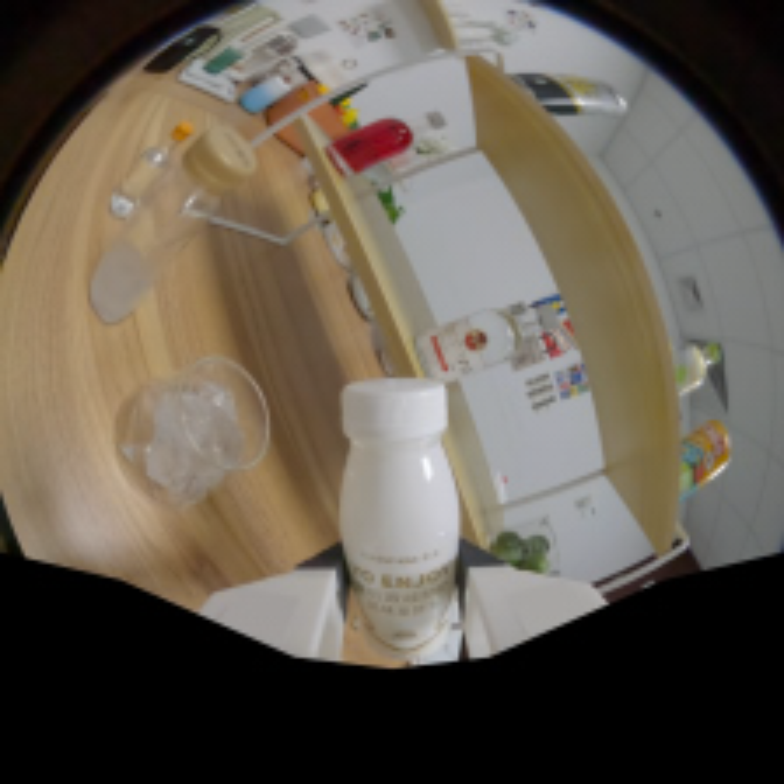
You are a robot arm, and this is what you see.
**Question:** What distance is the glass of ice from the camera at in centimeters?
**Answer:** The camera is 11.9 cm from the glass of ice.

